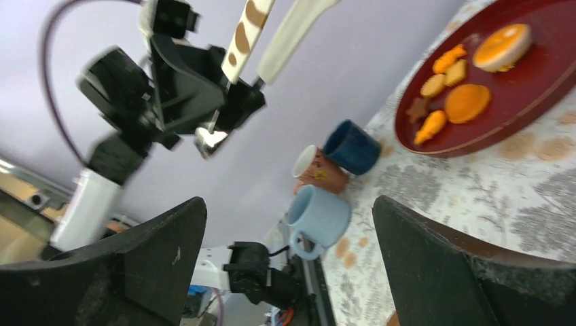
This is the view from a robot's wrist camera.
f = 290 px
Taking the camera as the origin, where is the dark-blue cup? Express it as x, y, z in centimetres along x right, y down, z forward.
(11.5, -3.3, 56.1)
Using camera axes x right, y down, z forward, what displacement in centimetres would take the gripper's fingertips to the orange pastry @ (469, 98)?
(25.2, -11.5, 26.2)
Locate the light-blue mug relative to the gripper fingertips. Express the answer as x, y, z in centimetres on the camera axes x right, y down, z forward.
(5.1, 6.4, 38.0)
